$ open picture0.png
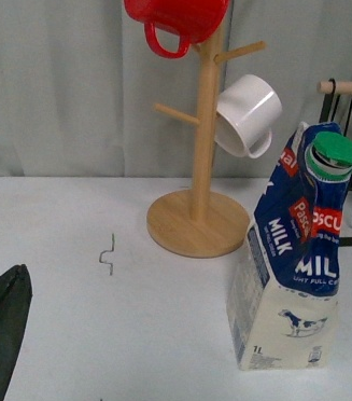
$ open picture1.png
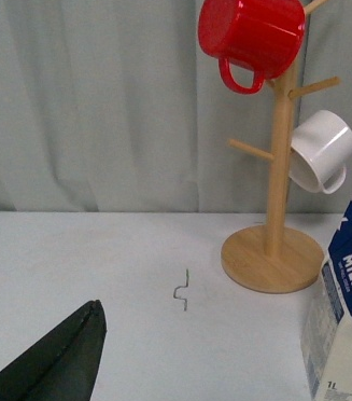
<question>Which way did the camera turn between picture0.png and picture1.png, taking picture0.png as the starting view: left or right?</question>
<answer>Left</answer>
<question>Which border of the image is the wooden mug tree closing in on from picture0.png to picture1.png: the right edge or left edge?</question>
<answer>Right edge</answer>
